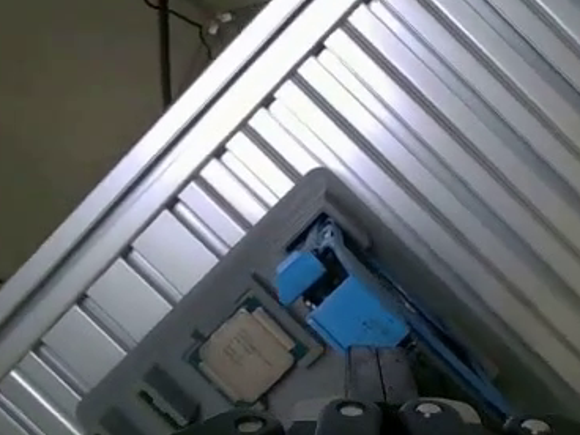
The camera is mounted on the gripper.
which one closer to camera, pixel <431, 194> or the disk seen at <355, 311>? the disk seen at <355, 311>
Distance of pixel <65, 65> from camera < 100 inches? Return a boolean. true
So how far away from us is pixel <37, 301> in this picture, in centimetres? 37.9 centimetres
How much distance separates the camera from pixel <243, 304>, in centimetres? 34.8 centimetres
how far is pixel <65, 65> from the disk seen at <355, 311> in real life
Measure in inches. 47.0 inches
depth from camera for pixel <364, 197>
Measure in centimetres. 35.3 centimetres
